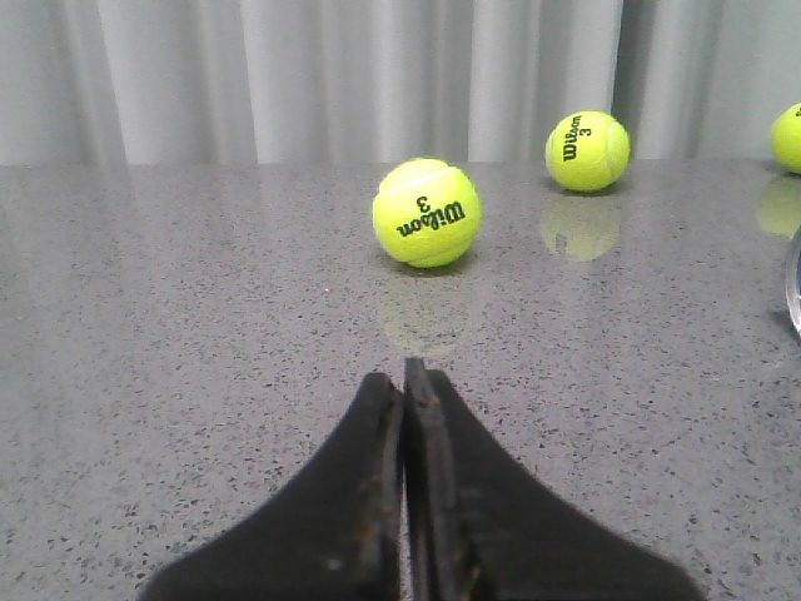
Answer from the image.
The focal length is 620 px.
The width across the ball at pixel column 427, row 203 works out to 0.064 m.
